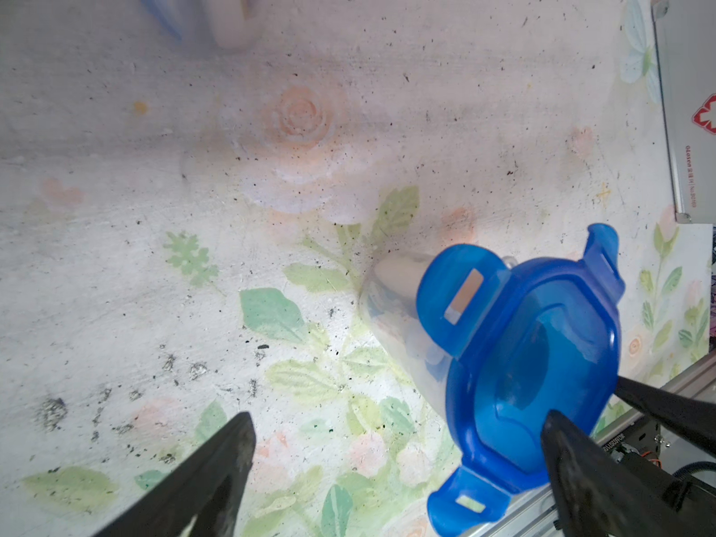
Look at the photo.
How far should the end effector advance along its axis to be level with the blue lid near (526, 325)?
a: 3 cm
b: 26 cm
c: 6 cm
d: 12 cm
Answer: a
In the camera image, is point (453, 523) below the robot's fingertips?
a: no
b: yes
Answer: b
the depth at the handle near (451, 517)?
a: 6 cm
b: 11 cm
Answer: b
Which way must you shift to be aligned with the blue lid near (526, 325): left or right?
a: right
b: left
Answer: a
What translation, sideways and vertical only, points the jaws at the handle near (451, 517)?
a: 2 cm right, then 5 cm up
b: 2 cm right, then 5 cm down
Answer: b
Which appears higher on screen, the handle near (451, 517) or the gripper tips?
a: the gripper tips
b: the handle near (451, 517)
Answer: a
